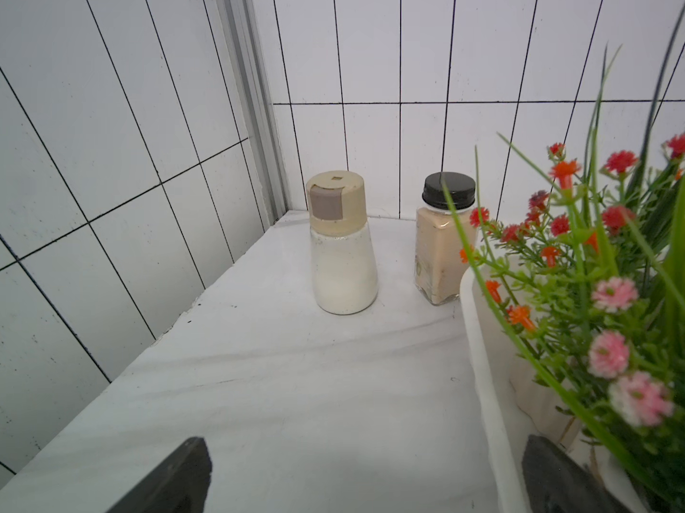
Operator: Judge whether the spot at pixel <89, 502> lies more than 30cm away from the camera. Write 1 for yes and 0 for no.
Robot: 0
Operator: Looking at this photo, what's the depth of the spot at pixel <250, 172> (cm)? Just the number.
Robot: 46.2
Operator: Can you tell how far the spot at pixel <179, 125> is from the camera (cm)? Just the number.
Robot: 35.7
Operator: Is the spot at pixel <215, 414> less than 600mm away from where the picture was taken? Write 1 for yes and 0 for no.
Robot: 1
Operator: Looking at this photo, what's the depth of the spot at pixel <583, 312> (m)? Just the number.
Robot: 0.087
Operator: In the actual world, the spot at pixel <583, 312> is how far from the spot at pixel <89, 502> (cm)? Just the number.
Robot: 26.6
